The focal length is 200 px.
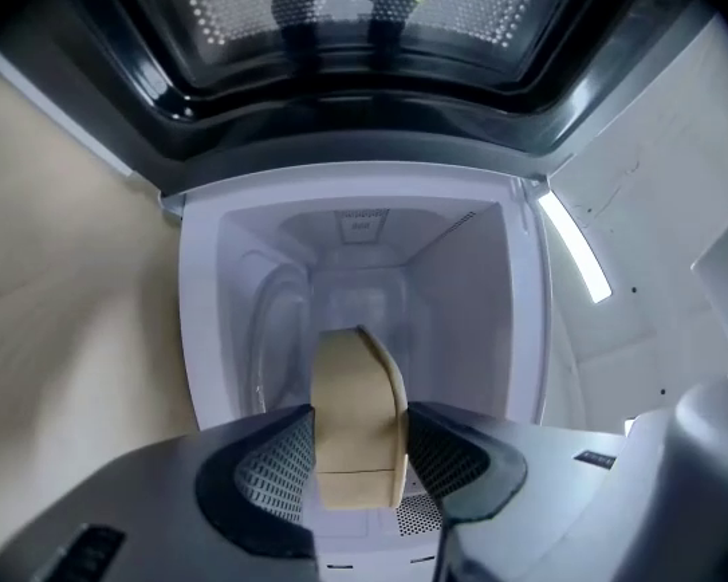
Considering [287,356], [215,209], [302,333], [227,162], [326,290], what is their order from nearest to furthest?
[227,162] < [215,209] < [287,356] < [302,333] < [326,290]

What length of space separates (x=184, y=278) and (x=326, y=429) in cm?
12.1

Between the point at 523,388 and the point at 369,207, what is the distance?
0.154m

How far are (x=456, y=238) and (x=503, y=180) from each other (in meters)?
0.068

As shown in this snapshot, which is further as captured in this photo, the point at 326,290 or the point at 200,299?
the point at 326,290

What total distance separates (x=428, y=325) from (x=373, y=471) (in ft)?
0.788

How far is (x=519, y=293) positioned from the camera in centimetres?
10.8

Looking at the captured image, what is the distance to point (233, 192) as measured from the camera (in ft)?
0.338

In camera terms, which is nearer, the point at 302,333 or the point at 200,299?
the point at 200,299

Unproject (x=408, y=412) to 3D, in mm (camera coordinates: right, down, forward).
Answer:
(22, 58, 87)

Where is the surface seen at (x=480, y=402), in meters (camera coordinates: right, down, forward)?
(0.095, 0.089, 0.136)

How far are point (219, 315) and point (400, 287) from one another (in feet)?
1.001

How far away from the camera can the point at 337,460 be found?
84 mm

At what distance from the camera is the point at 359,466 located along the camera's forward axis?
83mm

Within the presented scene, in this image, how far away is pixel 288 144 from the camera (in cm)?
7.9

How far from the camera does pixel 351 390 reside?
0.091 m

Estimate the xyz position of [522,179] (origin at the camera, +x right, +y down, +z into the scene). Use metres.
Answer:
(0.099, -0.072, 0.101)

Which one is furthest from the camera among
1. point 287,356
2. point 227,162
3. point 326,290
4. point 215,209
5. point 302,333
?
point 326,290

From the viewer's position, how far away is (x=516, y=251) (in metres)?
0.110

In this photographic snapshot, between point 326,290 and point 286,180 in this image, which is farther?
point 326,290

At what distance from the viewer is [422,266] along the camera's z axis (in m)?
0.286

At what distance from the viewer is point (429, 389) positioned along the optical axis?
286mm

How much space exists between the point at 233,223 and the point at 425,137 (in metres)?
0.119
